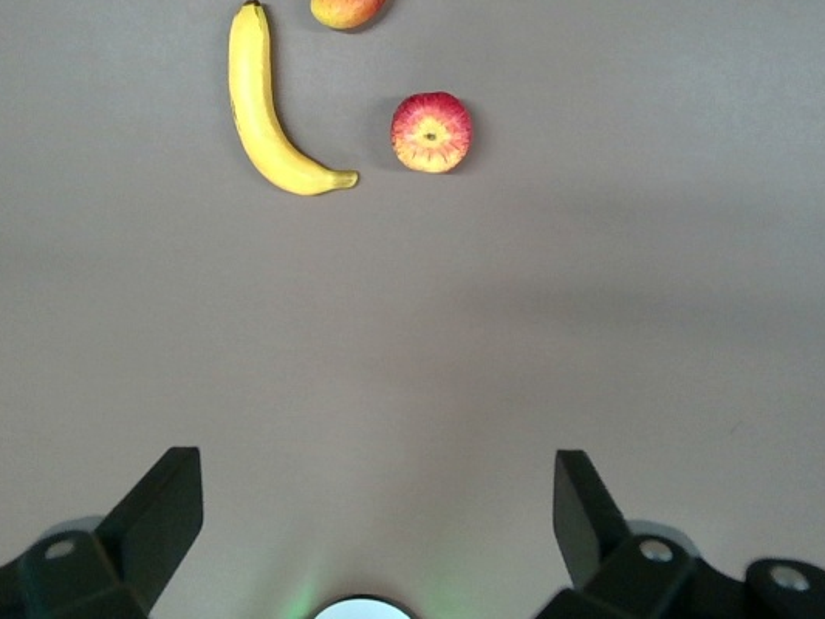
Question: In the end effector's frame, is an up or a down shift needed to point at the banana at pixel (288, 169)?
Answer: up

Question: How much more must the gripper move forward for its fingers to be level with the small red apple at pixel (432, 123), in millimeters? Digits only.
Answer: 375

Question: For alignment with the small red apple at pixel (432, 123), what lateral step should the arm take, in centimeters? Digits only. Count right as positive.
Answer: 2.5

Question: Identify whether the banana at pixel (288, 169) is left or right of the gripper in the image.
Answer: left

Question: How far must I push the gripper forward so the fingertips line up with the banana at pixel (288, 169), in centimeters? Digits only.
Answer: 41.5

